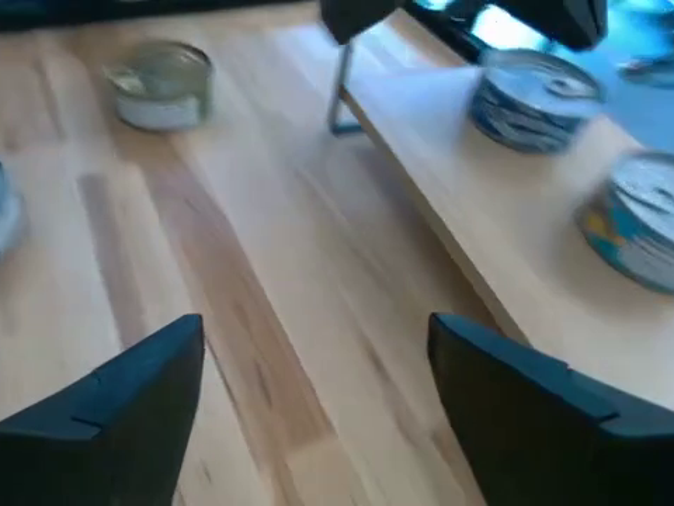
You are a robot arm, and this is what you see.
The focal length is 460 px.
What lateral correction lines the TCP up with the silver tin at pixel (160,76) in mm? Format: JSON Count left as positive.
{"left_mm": 105}
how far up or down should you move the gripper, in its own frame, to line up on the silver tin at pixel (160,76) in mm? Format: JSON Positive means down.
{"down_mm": -60}
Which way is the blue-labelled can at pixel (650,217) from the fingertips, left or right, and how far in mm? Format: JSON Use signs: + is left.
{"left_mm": -187}
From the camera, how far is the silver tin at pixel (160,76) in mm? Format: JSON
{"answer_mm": 359}
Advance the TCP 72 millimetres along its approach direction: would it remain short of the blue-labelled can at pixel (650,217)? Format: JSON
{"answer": true}
